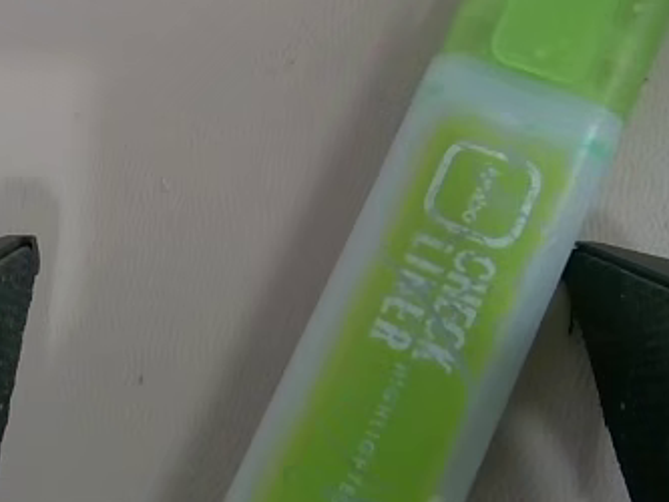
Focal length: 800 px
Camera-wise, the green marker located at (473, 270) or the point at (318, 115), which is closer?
green marker located at (473, 270)
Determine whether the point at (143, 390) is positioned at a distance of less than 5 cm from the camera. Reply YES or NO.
NO
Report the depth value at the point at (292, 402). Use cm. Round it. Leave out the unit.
9
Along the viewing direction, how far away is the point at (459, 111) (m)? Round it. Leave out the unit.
0.10
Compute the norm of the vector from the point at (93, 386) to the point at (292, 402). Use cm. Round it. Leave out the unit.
3
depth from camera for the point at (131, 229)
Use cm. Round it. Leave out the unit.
12
